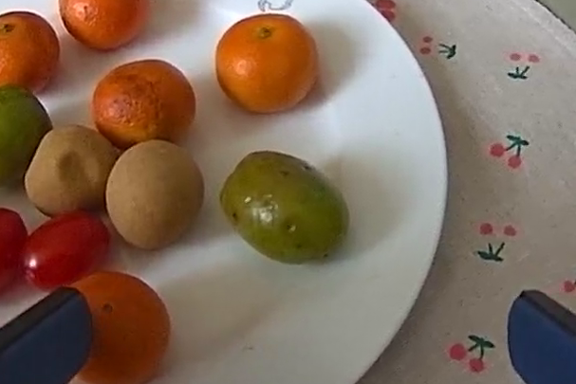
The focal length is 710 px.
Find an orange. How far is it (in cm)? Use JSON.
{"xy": [263, 57], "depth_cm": 21.1}
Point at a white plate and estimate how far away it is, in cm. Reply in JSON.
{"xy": [269, 344], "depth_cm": 17.4}
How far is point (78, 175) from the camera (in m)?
0.19
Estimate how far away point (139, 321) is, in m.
0.16
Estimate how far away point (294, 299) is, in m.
0.18
